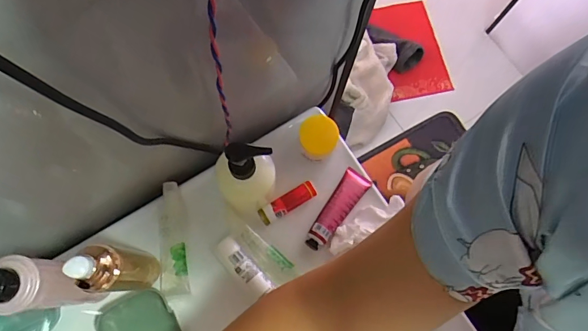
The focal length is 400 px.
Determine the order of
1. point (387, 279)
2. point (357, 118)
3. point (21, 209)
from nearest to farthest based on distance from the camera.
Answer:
point (387, 279) → point (21, 209) → point (357, 118)

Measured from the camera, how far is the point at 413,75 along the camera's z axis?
1588 mm

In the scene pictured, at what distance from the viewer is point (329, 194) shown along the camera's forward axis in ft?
1.639

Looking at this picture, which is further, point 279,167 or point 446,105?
point 446,105

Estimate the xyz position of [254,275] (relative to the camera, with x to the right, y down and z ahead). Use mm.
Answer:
(-45, 124, 455)

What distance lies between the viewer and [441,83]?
1.583 metres

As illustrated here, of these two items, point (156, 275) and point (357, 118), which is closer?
point (156, 275)

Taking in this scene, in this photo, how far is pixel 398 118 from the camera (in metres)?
1.538

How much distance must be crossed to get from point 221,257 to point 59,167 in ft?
0.659

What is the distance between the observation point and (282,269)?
0.468m

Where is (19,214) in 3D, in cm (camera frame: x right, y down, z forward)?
(-29.0, 5.2, 42.6)

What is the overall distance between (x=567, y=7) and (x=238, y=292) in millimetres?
1519

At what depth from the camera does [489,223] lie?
230 mm

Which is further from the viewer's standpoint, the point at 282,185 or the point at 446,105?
the point at 446,105

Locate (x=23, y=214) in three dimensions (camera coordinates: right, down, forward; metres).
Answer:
(-0.288, 0.052, 0.429)

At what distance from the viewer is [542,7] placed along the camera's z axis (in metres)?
1.385

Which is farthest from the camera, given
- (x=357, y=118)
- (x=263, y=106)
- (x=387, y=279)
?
(x=357, y=118)

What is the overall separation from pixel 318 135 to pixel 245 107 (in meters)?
0.110

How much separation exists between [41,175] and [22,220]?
0.053 m

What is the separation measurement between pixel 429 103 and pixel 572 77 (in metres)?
1.432

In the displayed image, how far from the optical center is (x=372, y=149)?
1490 mm

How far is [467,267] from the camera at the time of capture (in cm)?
24.4

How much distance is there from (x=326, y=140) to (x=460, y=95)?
1.256m
